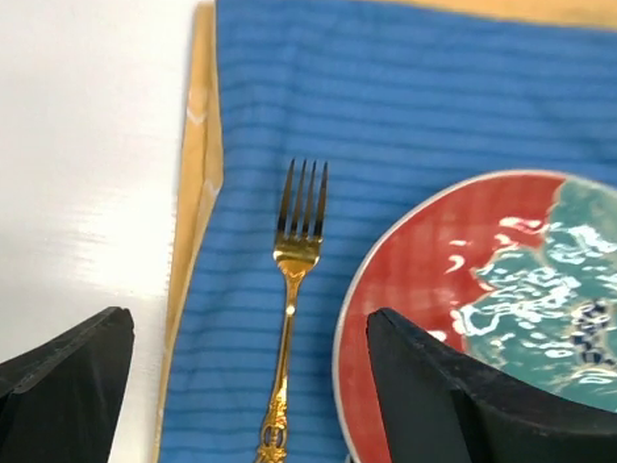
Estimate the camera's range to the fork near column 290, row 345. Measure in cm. 28.9cm
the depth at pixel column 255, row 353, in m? 0.286m
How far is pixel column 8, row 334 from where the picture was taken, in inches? 11.1in
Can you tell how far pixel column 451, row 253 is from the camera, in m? 0.292m
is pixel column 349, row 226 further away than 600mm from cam no
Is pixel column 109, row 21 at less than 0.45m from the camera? yes
